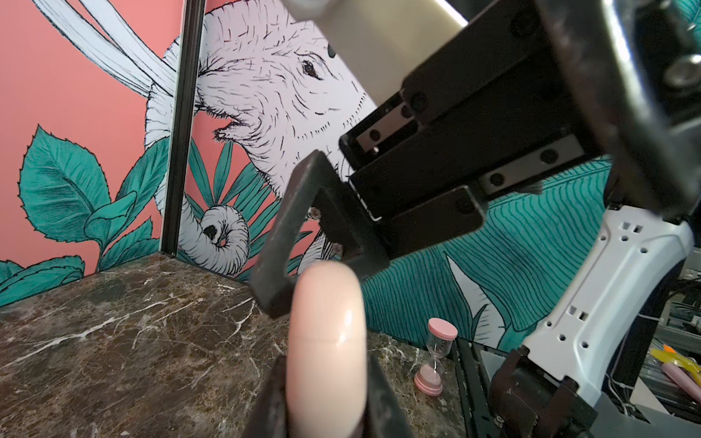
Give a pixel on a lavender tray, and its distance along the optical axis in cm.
I can't spot any lavender tray.

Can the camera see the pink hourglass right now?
Yes.

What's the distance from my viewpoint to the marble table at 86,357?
Roughly 40.0 cm from the viewpoint.

